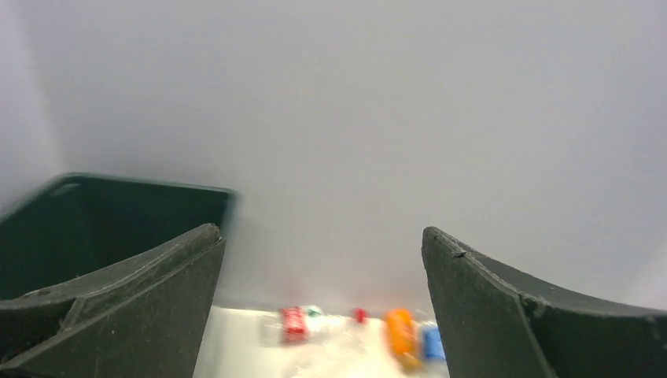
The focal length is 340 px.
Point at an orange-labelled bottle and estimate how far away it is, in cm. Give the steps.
Position in the image: (401, 332)
Edge pixels: (388, 343), (417, 337)
Span in pixels = √((417 − 388)² + (343 − 337)²) = 30 px
Physical span ≈ 6.1 cm
Distance = focal length × physical span / span in pixels = 340 × 6.1 / 30 = 69.1 cm
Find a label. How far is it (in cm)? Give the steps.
Position in the image: (304, 316)
Edge pixels: (283, 326), (324, 321)
Span in pixels = √((324 − 283)² + (326 − 321)²) = 41 px
Physical span ≈ 8.3 cm
Distance = focal length × physical span / span in pixels = 340 × 8.3 / 41 = 68.8 cm
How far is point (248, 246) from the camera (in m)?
0.663
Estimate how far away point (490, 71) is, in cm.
50.4
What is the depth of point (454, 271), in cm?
10.9
